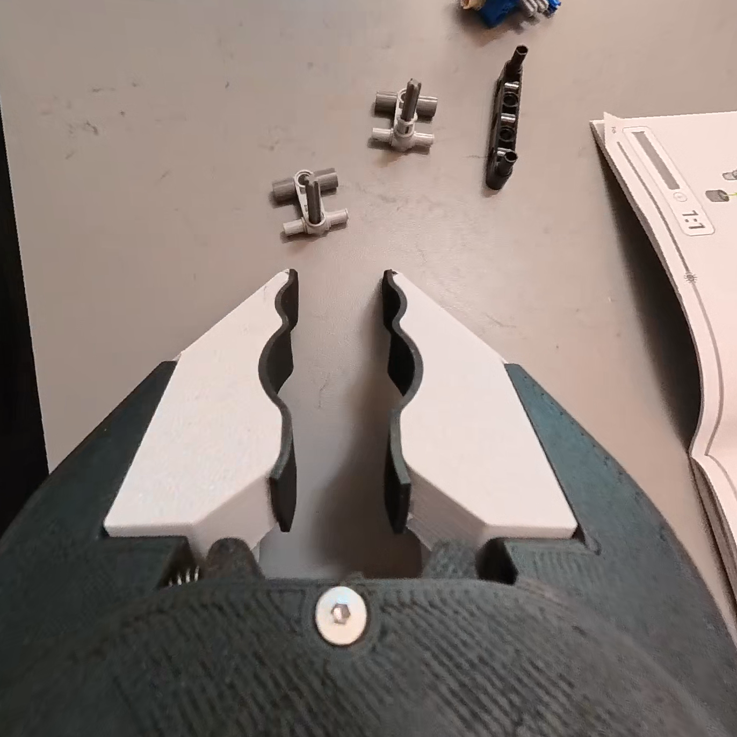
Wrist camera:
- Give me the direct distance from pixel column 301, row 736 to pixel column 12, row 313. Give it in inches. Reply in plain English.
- Roughly 6.5 inches.
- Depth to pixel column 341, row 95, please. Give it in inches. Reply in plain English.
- I'd say 6.4 inches.
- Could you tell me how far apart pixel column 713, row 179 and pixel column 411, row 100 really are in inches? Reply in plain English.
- Close to 4.6 inches.
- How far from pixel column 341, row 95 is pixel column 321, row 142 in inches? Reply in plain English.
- It's about 0.9 inches.
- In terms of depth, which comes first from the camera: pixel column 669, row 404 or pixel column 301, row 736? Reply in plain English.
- That's pixel column 301, row 736.
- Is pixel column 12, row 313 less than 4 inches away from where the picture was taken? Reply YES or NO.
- NO
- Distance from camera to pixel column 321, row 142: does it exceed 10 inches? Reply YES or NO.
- NO
